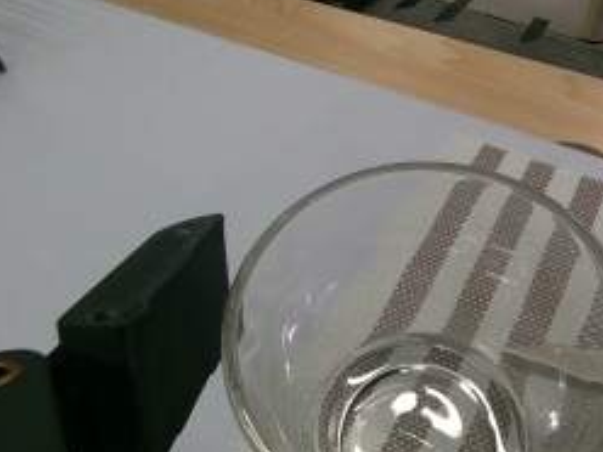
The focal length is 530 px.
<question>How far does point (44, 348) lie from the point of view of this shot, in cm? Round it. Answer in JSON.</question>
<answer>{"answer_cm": 20}</answer>
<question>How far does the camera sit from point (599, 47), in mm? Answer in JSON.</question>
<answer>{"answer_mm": 1282}</answer>
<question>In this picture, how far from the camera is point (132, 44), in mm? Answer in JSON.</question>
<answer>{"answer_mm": 319}</answer>
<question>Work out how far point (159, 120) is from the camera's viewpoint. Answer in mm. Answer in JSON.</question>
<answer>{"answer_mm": 274}</answer>
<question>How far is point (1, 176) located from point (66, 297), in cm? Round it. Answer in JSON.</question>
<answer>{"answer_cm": 8}</answer>
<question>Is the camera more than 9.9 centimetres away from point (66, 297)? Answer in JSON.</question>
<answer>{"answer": true}</answer>
